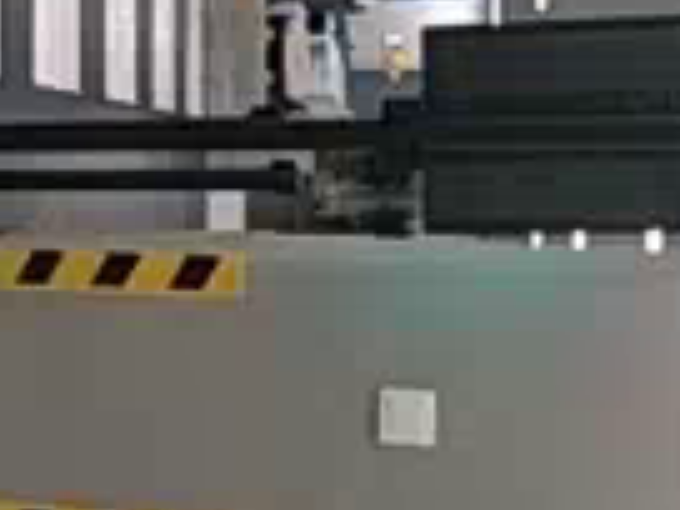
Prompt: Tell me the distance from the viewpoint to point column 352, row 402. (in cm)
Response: Estimated at 253.8 centimetres.

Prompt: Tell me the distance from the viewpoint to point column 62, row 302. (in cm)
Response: Estimated at 253.9 centimetres.

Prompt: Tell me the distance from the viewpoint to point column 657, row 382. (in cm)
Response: Estimated at 251.8 centimetres.

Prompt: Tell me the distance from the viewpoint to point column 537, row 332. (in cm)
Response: Estimated at 251.9 centimetres.

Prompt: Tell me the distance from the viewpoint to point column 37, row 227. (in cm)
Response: Estimated at 337.0 centimetres.

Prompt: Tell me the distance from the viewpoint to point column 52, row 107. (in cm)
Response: Estimated at 361.7 centimetres.

